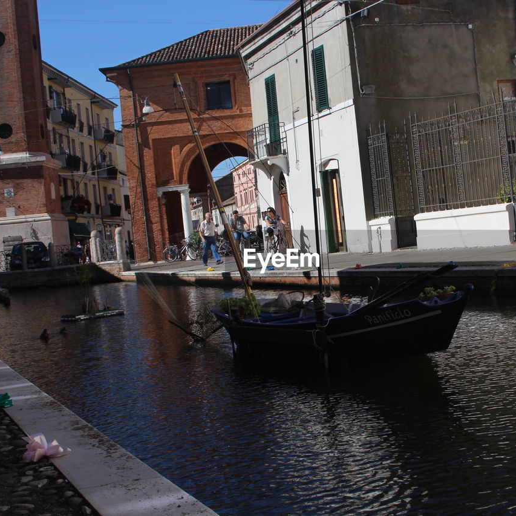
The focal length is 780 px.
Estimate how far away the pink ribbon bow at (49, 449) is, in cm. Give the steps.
Edges: (23, 459), (70, 450)
Real size ≈ 28.9 cm
Size in the image = √((70 - 23)² + (459 - 450)²) = 48 px
Depth = focal length × real size / size in the image = 780 × 28.9 / 48 = 469.6 cm
